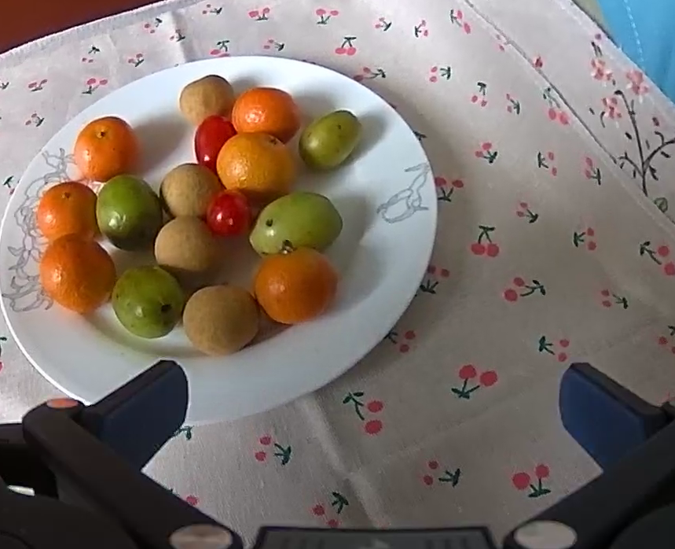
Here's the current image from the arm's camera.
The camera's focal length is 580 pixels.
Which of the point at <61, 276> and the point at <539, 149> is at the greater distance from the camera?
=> the point at <539, 149>
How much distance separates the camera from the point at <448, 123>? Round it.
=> ~12 in
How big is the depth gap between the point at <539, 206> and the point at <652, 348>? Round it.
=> ~2 in
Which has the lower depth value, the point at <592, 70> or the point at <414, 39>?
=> the point at <592, 70>
